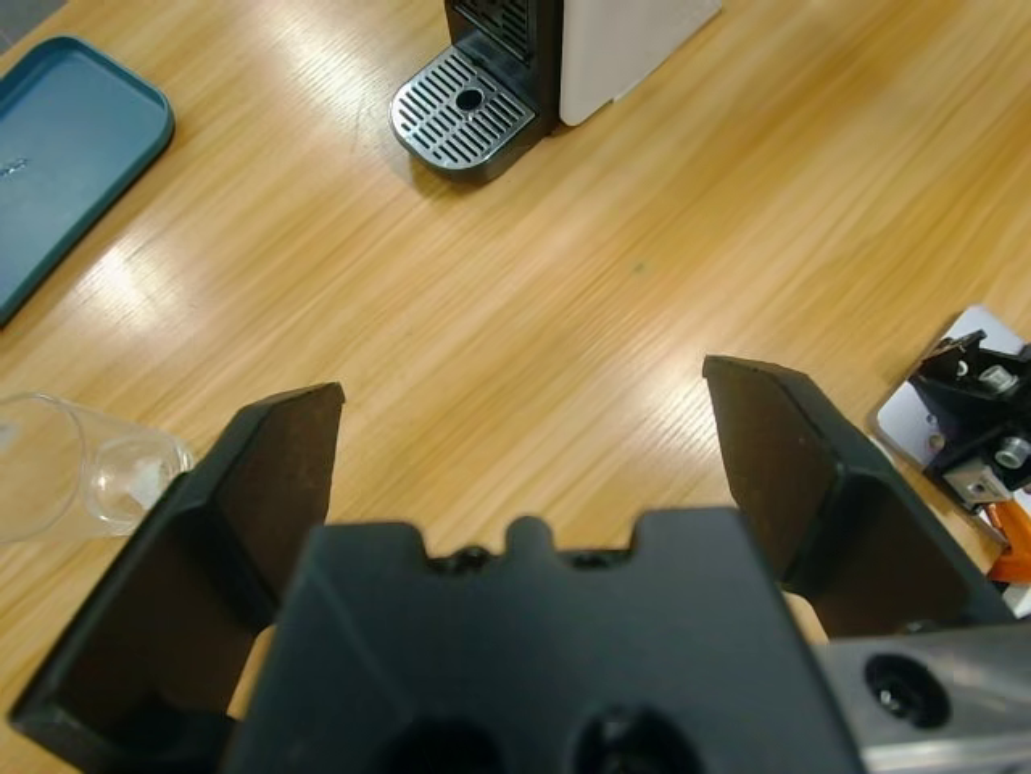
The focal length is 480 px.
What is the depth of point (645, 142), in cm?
33.9
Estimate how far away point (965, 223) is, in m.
0.320
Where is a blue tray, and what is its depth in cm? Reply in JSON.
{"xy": [84, 124], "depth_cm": 35.3}
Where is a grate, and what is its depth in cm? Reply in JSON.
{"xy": [456, 116], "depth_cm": 32.0}
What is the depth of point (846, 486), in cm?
7.3
